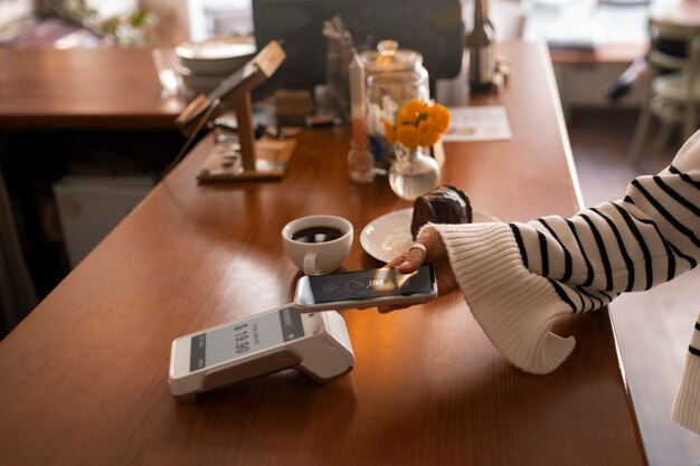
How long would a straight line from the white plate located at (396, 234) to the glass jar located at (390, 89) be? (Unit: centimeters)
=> About 28 cm, straight-line.
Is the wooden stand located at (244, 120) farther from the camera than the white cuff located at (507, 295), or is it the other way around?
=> The wooden stand sits farther back.
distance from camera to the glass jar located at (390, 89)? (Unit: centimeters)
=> I'd say 168 cm.
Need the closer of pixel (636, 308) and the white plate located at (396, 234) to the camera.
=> The white plate located at (396, 234) sits closer.
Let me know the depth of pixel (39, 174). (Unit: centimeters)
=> I'd estimate 219 cm.
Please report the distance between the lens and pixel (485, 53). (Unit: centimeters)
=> About 204 cm from the camera.
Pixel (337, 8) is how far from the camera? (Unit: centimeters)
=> About 202 cm.
